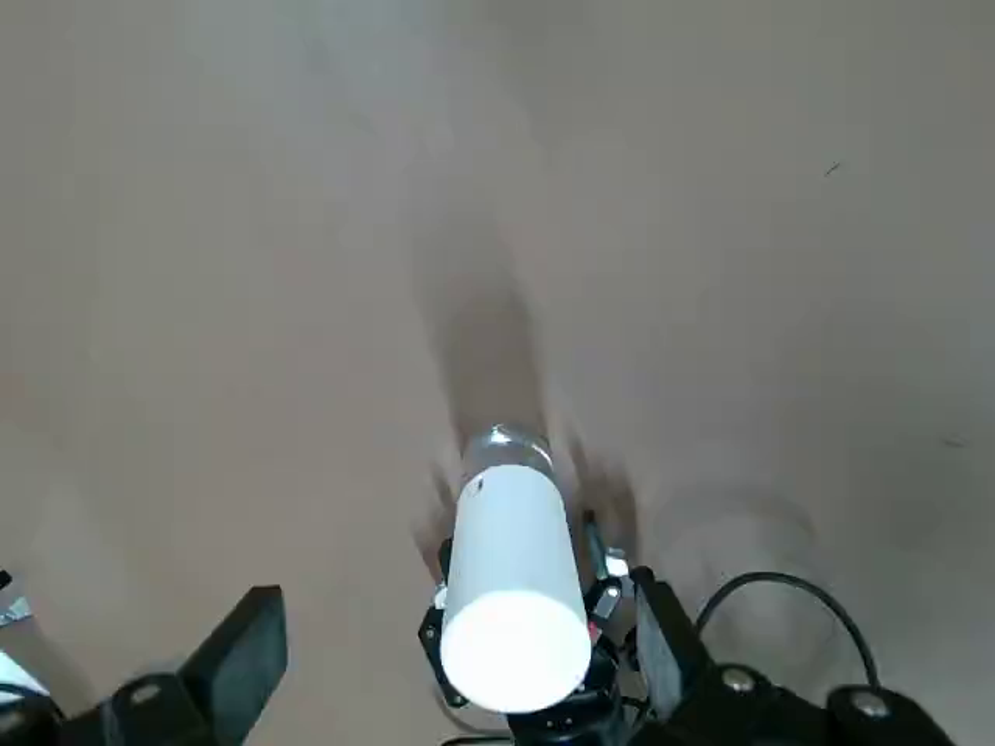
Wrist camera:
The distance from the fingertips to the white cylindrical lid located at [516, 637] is 84 mm.
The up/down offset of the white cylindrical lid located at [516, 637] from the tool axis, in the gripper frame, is 52 mm down.
